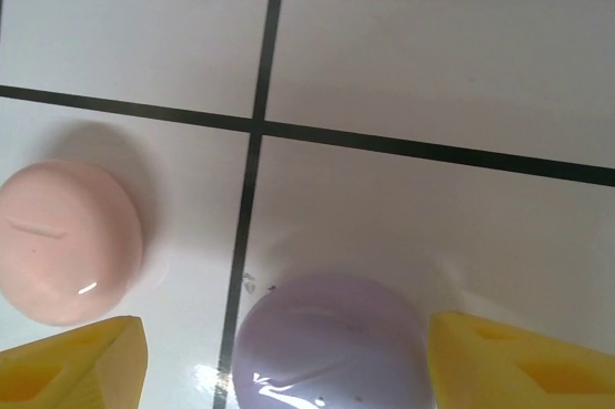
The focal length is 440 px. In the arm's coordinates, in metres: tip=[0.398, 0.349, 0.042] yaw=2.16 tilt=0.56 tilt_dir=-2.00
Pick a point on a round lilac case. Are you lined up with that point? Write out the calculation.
Round lilac case: pixel (329, 361)
Going straight down, the gripper lands at: (295, 325)
Offset right in the image ~ 0.007 m
Offset up in the image ~ -0.007 m
Image right, in the arm's axes = (cos(yaw), sin(yaw)) = (cos(2.16), sin(2.16)) = (-0.556, 0.831)
Image up, in the arm's axes = (-sin(yaw), cos(yaw)) = (-0.831, -0.556)
Move = offset right * image right + offset up * image up = 0.007 * (-0.556, 0.831) + (-0.007) * (-0.831, -0.556) = (0.002, 0.010) m
Goal = tip + move = (0.398, 0.349) + (0.002, 0.010) = (0.400, 0.359) m
Distance to move = sqrt(0.002**2 + 0.010**2) = 0.010 m
Lined up (within 0.02 m)? 0.010 < 0.02, so yes
